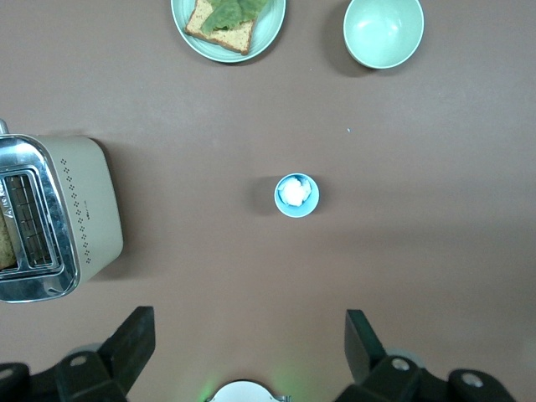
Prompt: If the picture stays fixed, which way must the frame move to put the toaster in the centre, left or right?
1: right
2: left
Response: 2

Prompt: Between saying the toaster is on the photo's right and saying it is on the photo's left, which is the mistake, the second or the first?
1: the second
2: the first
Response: 2

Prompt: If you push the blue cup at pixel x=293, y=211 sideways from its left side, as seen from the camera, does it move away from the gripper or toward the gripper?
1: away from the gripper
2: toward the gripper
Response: 1

